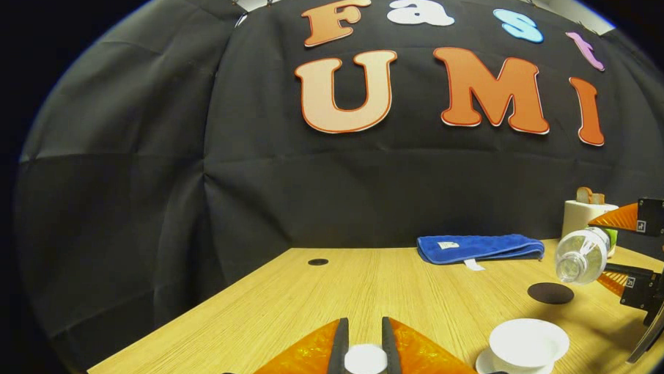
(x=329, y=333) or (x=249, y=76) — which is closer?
(x=329, y=333)

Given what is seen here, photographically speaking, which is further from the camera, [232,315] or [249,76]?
[249,76]

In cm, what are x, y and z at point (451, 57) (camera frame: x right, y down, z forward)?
(34.6, -48.9, 56.8)

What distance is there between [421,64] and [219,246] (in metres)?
0.902

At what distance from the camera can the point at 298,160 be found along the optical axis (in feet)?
2.343

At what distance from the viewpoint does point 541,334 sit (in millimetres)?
106

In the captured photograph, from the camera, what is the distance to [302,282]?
0.452m

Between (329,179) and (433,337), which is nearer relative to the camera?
(433,337)

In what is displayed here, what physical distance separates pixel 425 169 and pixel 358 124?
0.242 metres

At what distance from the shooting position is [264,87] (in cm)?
71.4

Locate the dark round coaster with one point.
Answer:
(550,292)

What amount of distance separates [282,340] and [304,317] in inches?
2.87

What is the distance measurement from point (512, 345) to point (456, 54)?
82.3 cm

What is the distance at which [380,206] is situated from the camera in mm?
674

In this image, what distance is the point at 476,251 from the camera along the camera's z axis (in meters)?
0.501

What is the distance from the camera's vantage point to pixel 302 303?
1.153ft

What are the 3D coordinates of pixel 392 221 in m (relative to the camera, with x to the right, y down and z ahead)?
(0.179, 0.115, 0.670)

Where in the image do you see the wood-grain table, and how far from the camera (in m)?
(347,284), 0.440 m

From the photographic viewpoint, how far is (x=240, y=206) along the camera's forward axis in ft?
2.317

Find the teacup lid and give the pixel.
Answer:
(365, 358)
